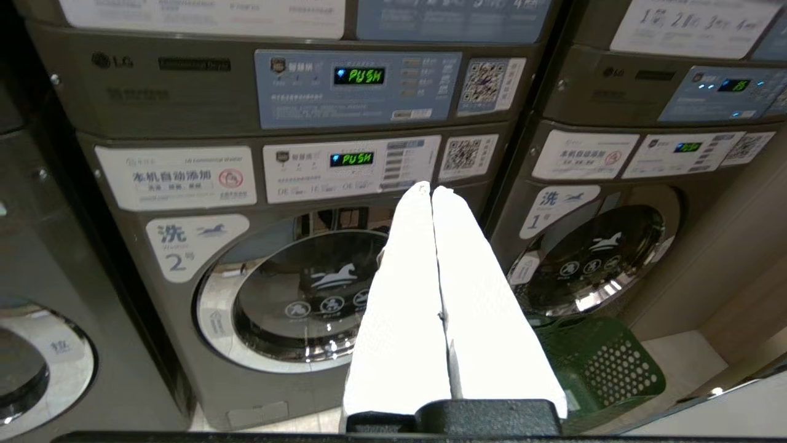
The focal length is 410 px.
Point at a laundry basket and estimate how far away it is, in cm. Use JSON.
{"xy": [610, 377], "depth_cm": 134.6}
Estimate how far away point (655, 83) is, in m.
0.701
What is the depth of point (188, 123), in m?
0.520
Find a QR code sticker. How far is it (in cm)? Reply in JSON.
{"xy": [487, 71], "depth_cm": 61.4}
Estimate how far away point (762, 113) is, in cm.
84.7
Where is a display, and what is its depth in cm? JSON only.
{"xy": [348, 75], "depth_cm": 53.9}
